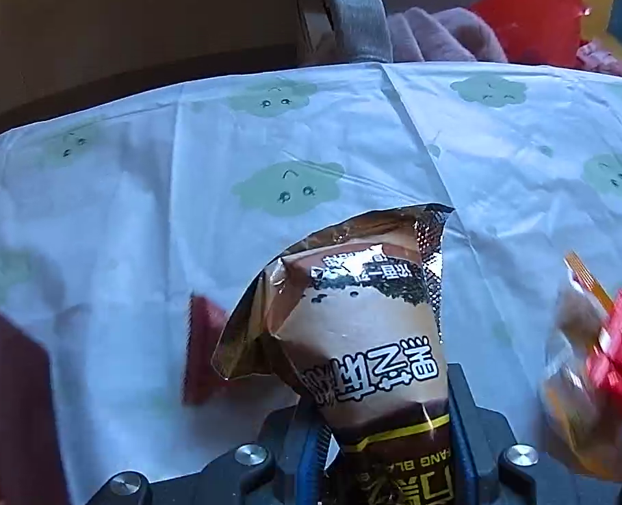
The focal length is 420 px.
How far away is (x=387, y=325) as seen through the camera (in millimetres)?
95

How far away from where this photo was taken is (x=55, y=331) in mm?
202

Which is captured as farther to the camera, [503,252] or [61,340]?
[503,252]

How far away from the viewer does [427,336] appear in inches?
3.74

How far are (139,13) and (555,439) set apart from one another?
4.392 ft

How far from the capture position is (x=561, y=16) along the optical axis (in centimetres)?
47.2

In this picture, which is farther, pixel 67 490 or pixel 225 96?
pixel 225 96

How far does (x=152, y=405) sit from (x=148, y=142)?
18.6 centimetres

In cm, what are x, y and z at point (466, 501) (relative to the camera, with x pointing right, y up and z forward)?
(2.9, -4.9, 6.8)

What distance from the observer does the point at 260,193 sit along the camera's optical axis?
0.833 feet

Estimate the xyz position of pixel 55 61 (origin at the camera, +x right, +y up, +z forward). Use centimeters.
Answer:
(-86.3, 60.9, 108.3)

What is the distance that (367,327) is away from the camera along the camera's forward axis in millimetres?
95

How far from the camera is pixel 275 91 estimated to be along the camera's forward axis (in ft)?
1.03

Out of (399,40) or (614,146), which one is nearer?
(614,146)

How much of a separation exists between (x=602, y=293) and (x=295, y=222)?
0.558ft

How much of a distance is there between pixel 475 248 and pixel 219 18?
3.818 feet

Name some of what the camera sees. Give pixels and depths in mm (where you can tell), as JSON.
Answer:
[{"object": "brown snack bag", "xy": [356, 332], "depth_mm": 95}, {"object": "orange-edged clear packet", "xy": [572, 366]}, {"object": "dark red box", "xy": [17, 401]}, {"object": "small dark red packet", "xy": [203, 352]}]

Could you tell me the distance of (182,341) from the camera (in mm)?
200
